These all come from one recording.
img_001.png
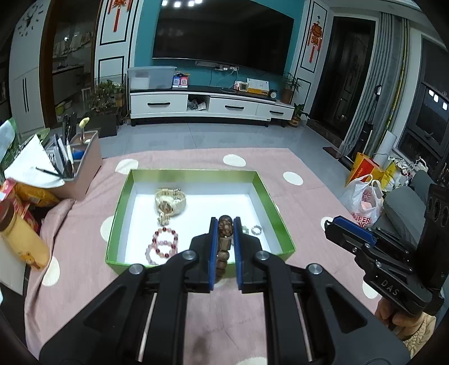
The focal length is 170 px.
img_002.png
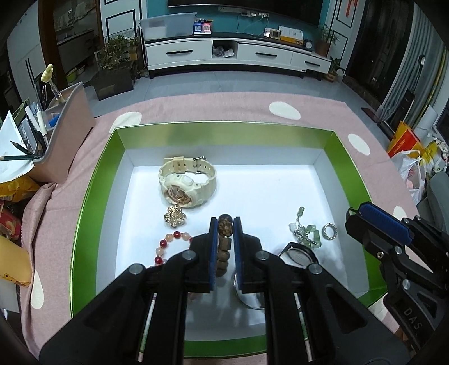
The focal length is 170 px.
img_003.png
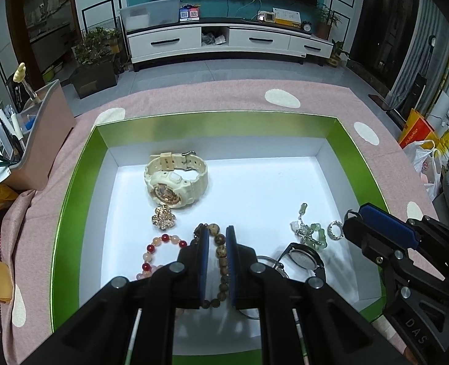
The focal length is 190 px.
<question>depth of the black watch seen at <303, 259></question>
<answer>The camera is separated from the black watch seen at <303, 259> by 14.7 cm.</answer>
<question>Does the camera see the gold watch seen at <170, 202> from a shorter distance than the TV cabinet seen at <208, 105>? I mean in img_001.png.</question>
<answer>yes</answer>
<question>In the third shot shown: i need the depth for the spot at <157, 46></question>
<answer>The camera is separated from the spot at <157, 46> by 118.0 cm.</answer>
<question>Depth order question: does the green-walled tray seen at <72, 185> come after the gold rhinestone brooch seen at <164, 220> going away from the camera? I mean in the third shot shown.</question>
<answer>no</answer>
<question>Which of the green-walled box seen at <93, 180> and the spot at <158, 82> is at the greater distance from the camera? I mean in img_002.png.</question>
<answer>Of the green-walled box seen at <93, 180> and the spot at <158, 82>, the one with the larger depth is the spot at <158, 82>.</answer>
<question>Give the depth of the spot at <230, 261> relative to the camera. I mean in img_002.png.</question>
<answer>The camera sees the spot at <230, 261> at a depth of 16.2 cm.</answer>
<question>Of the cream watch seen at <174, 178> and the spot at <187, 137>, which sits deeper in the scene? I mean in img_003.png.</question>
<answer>Of the cream watch seen at <174, 178> and the spot at <187, 137>, the one sitting further away is the spot at <187, 137>.</answer>
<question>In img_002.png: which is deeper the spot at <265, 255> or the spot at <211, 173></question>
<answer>Between the spot at <265, 255> and the spot at <211, 173>, the more distant from the lens is the spot at <211, 173>.</answer>
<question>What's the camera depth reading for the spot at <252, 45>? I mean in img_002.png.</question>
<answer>Measured from the camera, the spot at <252, 45> is 126.3 cm away.</answer>
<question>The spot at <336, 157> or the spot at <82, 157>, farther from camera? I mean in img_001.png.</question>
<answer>For the spot at <336, 157> versus the spot at <82, 157>, the deeper object is the spot at <336, 157>.</answer>
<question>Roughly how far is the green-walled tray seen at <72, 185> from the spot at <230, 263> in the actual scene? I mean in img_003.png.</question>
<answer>The direct distance between the green-walled tray seen at <72, 185> and the spot at <230, 263> works out to 14.0 cm.</answer>
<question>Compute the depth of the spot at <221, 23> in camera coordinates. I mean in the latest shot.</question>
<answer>The picture puts the spot at <221, 23> at a depth of 114.2 cm.</answer>
